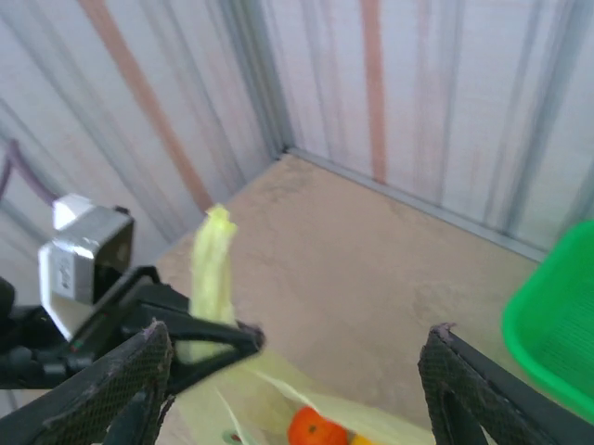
Which one is less deep in the scene, the spot at pixel 303,411 or the spot at pixel 272,209?
the spot at pixel 303,411

Which one is less deep in the scene, the spot at pixel 411,66 or the spot at pixel 522,375?
the spot at pixel 522,375

Which one is less deep in the scene, the spot at pixel 436,217 or the spot at pixel 364,35?
the spot at pixel 364,35

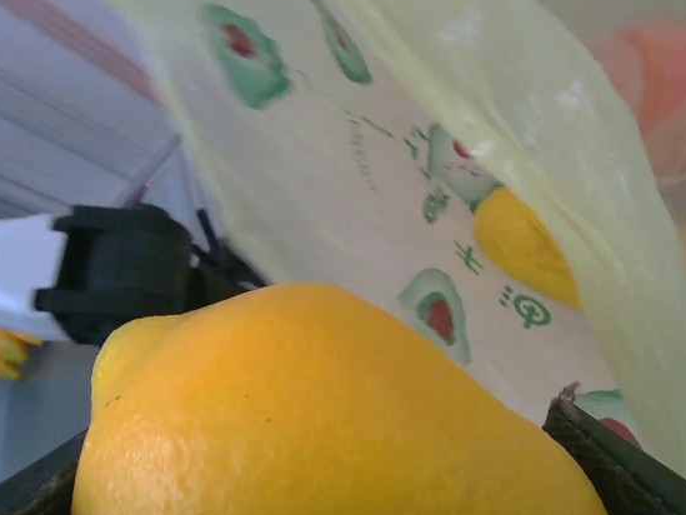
Which one is less deep in the scene, the spot at pixel 21,491 or the spot at pixel 250,281?
the spot at pixel 21,491

Which one is less deep in the scene, the spot at pixel 485,421 or the spot at pixel 666,8?
the spot at pixel 485,421

Which one is less deep in the scene, the spot at pixel 665,144 or the spot at pixel 239,356?
the spot at pixel 239,356

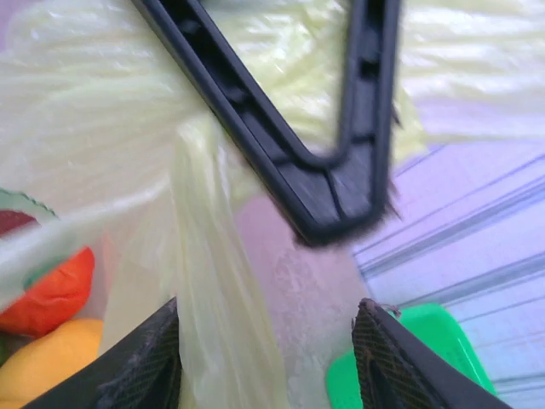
Which one is less deep in the scene, the spot at pixel 399,334 or the spot at pixel 326,377?
the spot at pixel 399,334

Which one is less deep in the scene, the spot at pixel 380,234 or the spot at pixel 477,176?
the spot at pixel 477,176

Which one is less deep in the scene, the spot at pixel 378,270 or the spot at pixel 460,273?
the spot at pixel 460,273

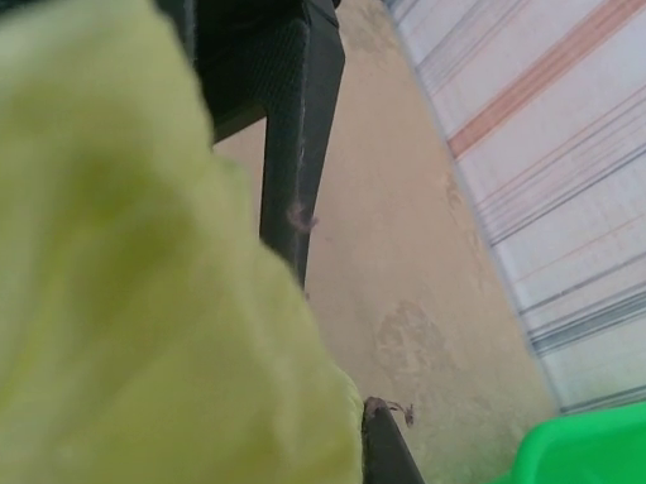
Which one is less deep in the scene, the spot at pixel 420,402 or the spot at pixel 268,106?
the spot at pixel 268,106

Which one is less deep in the scene, the spot at pixel 633,225 or the spot at pixel 276,161?
the spot at pixel 276,161

Which one is less deep in the scene, the spot at pixel 626,166 or the spot at pixel 291,52?
the spot at pixel 291,52

